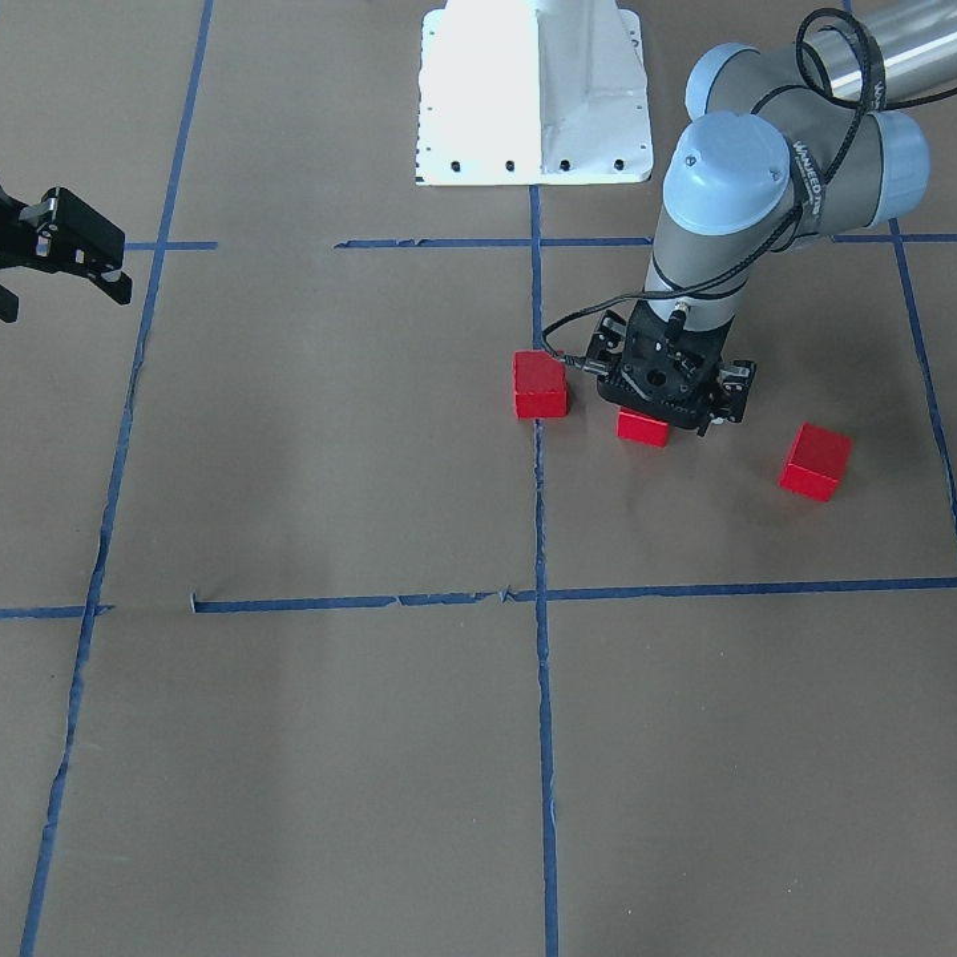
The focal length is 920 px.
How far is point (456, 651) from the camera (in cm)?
81.0
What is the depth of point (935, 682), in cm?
81.8
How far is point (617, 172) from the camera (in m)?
1.025
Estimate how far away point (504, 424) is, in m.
0.904
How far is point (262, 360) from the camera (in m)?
0.921
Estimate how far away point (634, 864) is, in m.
0.747
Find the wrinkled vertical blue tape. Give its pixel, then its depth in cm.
(905, 286), 99.7 cm
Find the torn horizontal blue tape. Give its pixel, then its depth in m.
(295, 604), 0.820 m
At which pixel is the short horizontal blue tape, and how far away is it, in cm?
(7, 612), 80.9 cm
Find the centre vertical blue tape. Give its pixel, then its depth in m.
(548, 767), 0.776 m
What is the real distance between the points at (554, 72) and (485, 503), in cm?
47.5
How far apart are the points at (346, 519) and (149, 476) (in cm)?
19.2
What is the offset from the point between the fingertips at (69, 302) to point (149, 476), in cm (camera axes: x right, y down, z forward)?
-3.4, 12.7, 18.8
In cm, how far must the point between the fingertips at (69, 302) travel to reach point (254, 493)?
24.3
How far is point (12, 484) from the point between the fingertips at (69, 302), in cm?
26.9
